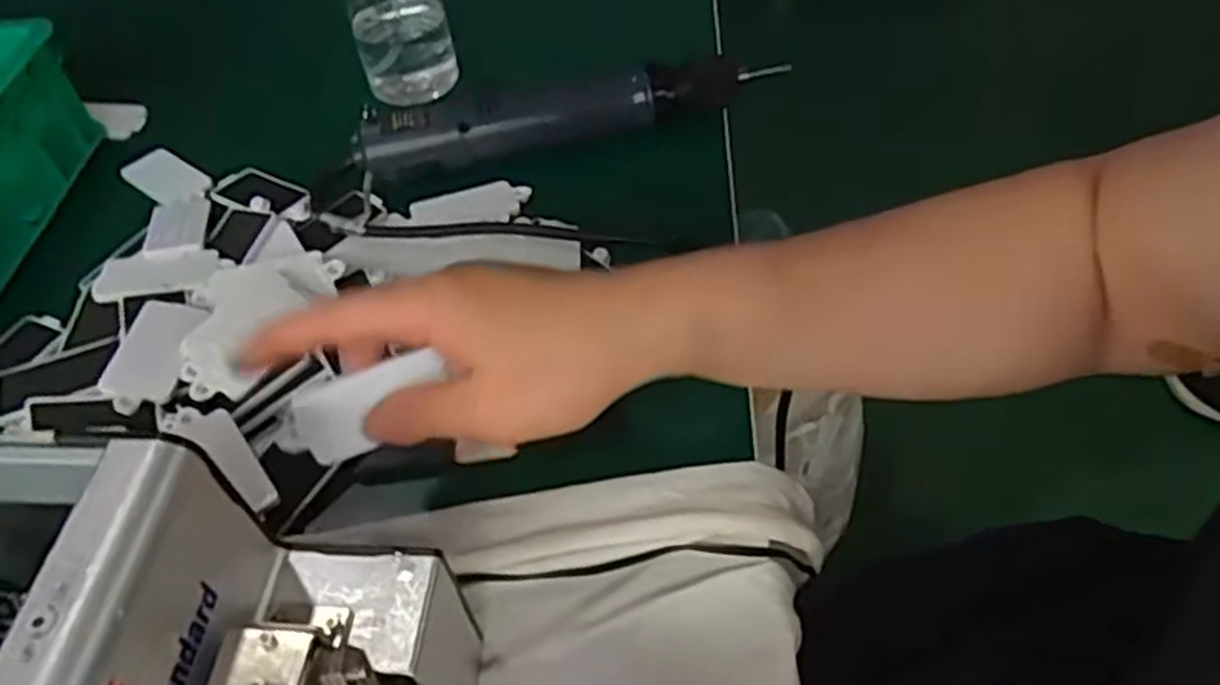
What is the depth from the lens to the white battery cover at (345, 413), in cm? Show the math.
Edges: (275, 436), (445, 374)
True size parallel to the image plane ≈ 7.1 cm
Size in pixels = √((445 - 275)² + (436 - 374)²) = 181 px
Focal length ≈ 870 px
Depth = focal length · true size / size in pixels = 870 · 7.1 / 181 = 34.1 cm
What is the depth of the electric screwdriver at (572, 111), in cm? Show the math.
Edges: (353, 141), (787, 72)
True size parallel to the image plane ≈ 26.7 cm
Size in pixels = √((787 - 353)² + (141 - 72)²) = 439 px
Depth = focal length · true size / size in pixels = 870 · 26.7 / 439 = 52.9 cm
